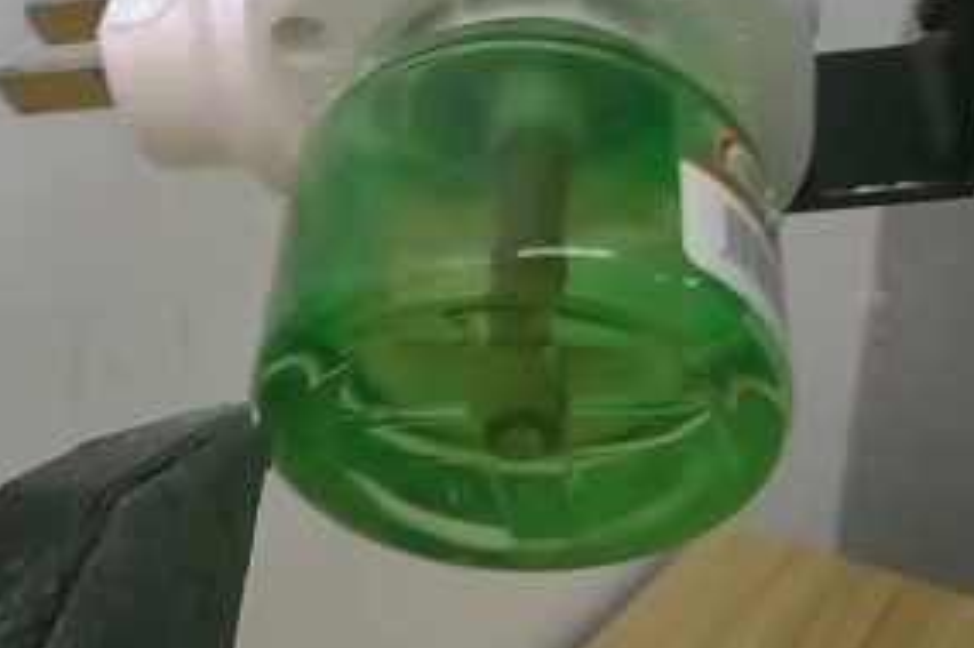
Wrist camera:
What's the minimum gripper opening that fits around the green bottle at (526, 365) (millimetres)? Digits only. 38
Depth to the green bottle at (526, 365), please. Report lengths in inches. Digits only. 4.0
